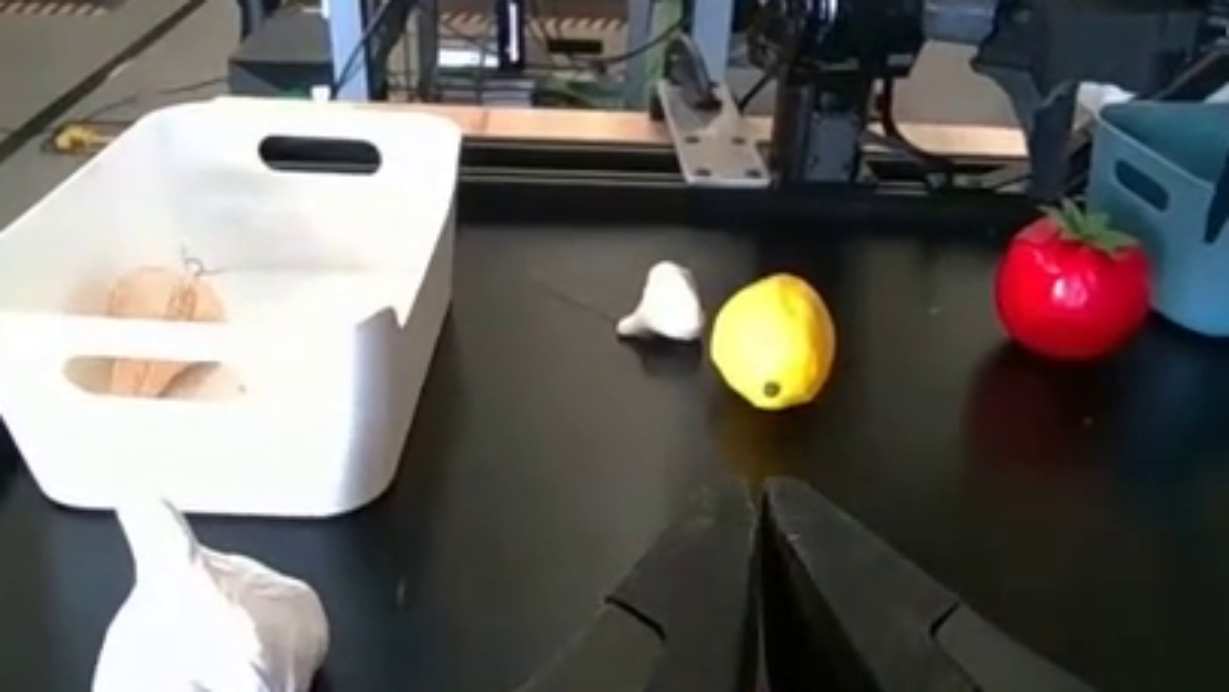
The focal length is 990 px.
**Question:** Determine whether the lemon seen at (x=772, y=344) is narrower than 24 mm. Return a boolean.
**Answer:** False

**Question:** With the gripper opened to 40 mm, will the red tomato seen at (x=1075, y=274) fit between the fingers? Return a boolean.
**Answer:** False

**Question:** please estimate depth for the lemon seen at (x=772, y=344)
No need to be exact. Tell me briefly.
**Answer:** 399 mm.

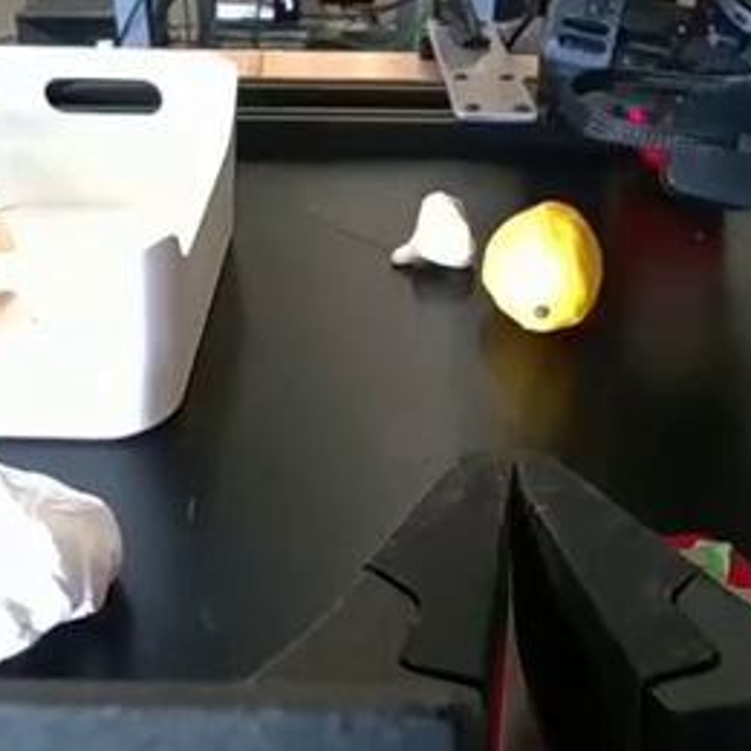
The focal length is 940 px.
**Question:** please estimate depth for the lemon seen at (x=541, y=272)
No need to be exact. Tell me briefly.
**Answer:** 392 mm.

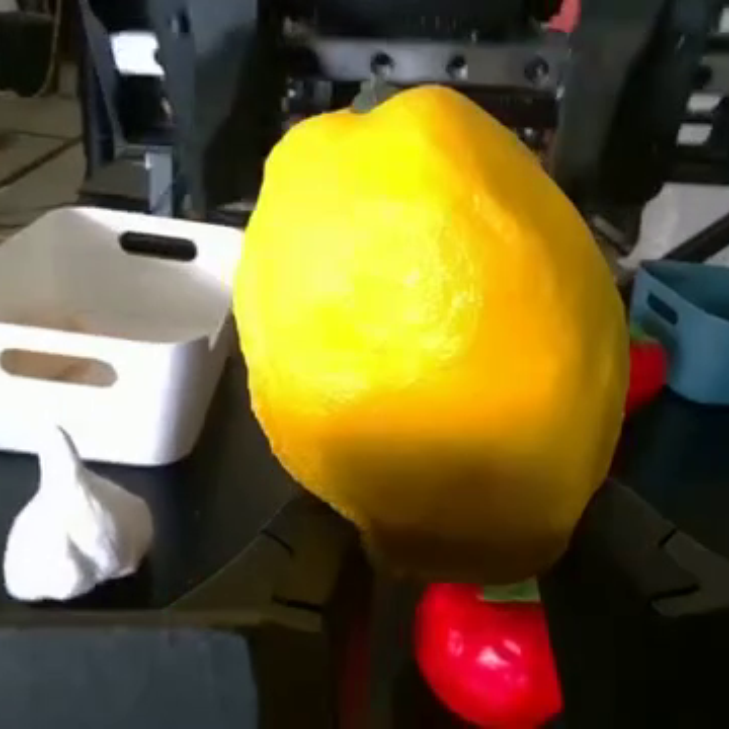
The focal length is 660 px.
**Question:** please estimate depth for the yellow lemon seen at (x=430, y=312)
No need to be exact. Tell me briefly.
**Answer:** 66 mm.

